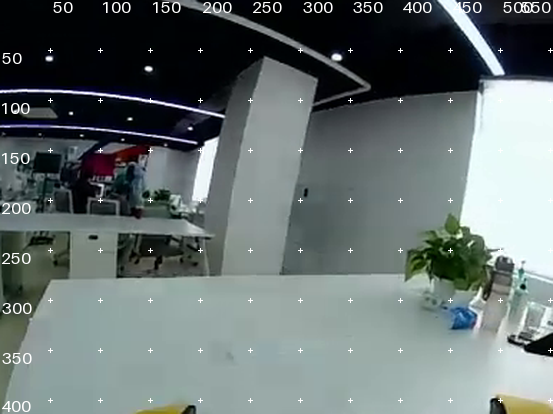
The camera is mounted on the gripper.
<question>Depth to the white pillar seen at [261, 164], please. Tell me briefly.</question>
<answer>The camera is 2.91 m from the white pillar seen at [261, 164].</answer>
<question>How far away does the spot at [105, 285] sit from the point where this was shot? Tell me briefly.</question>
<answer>Maybe 0.83 m.</answer>
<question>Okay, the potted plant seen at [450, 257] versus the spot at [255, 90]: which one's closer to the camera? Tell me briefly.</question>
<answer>The potted plant seen at [450, 257] is closer to the camera.</answer>
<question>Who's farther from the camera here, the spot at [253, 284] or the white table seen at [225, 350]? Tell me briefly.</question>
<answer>The spot at [253, 284] is the more distant one.</answer>
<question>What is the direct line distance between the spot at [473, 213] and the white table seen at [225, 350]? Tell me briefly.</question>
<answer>It comes to 2.43 m.</answer>
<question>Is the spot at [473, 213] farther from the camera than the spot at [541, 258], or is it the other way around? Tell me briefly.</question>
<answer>The spot at [473, 213] is the farther one.</answer>
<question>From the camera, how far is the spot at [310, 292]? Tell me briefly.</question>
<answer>1.06 m, roughly.</answer>
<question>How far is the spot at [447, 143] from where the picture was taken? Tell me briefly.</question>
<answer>2.48 m or so.</answer>
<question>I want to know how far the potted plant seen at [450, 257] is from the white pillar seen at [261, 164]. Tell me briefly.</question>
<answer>Close to 2.18 m.</answer>
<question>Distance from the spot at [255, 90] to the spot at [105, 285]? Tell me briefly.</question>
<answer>Just about 2.39 m.</answer>
